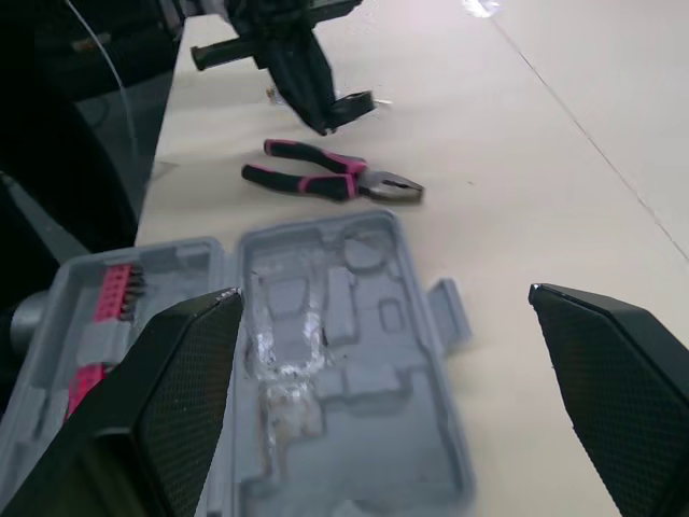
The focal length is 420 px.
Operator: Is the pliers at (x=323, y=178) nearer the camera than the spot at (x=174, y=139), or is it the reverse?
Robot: the pliers at (x=323, y=178)
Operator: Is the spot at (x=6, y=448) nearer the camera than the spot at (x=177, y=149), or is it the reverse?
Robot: the spot at (x=6, y=448)
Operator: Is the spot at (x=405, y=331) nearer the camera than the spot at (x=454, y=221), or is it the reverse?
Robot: the spot at (x=405, y=331)
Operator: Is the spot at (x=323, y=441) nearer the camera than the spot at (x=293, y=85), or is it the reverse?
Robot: the spot at (x=323, y=441)
